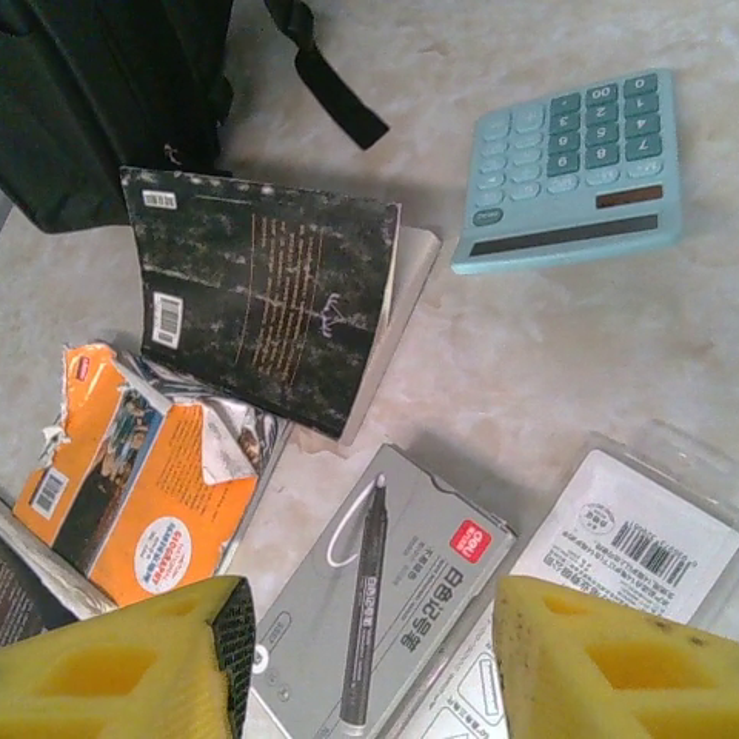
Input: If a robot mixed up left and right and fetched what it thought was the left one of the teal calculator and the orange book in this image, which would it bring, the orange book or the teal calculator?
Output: the teal calculator
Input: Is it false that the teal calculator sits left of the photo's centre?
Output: yes
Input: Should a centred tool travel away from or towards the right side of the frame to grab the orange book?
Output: away from
